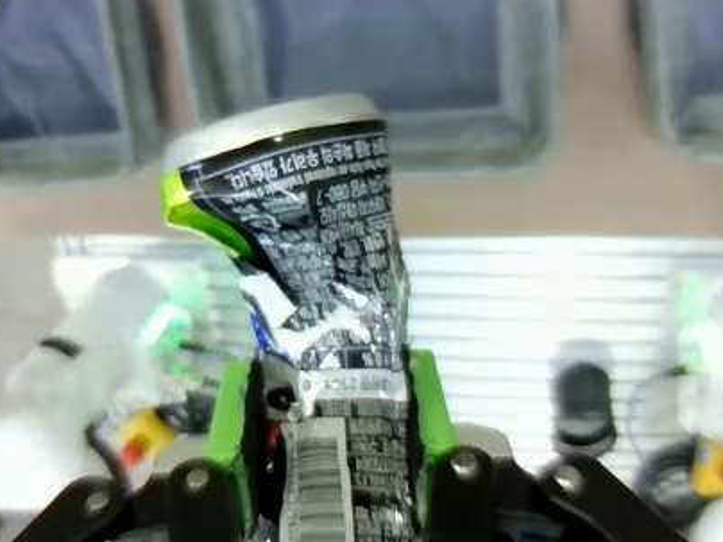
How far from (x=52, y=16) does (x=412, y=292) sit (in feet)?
1.708

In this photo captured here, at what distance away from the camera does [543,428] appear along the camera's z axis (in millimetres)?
858

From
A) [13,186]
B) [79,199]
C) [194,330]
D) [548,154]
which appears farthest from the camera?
[194,330]

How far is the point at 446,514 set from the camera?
9.6 cm

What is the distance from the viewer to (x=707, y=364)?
2.237 ft

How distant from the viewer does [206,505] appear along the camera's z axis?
0.097 m

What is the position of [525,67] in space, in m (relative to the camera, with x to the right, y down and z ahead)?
(0.134, -0.162, 0.501)

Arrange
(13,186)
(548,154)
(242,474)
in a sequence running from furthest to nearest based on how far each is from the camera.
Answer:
(13,186)
(548,154)
(242,474)

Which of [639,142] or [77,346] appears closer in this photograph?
[639,142]

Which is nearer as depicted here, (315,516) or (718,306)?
(315,516)

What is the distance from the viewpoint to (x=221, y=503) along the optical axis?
9.7cm

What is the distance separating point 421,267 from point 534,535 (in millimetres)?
689

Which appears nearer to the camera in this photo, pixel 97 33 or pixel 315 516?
pixel 315 516

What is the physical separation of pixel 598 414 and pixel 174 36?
626 mm

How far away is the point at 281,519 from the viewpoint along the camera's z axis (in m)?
0.120

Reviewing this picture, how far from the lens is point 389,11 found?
51.5 centimetres

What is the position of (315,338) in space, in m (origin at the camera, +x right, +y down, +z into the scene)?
(-0.009, 0.013, 0.126)

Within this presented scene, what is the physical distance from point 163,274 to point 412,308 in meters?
0.335

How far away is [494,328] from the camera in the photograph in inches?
31.77

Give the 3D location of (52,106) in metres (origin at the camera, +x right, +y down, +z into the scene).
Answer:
(-0.321, -0.169, 0.616)

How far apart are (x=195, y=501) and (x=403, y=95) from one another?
0.490 metres

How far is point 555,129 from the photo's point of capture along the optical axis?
0.459 metres

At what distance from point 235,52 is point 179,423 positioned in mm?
607
